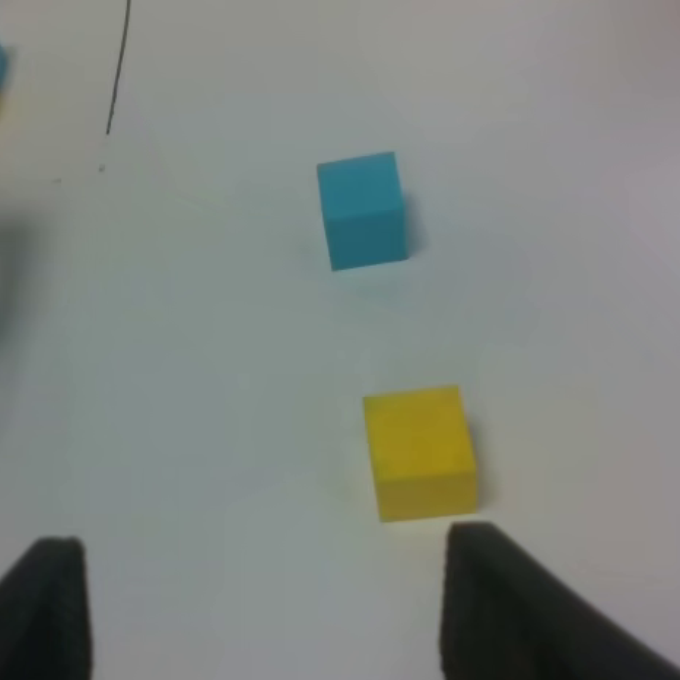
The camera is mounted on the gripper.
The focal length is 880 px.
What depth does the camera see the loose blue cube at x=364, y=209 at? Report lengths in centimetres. approximately 43.1 centimetres
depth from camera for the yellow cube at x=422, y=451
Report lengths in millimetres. approximately 354 millimetres
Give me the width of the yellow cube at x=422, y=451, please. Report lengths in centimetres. approximately 4.1 centimetres
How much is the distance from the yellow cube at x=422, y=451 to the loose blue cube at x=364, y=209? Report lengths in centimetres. approximately 13.5 centimetres
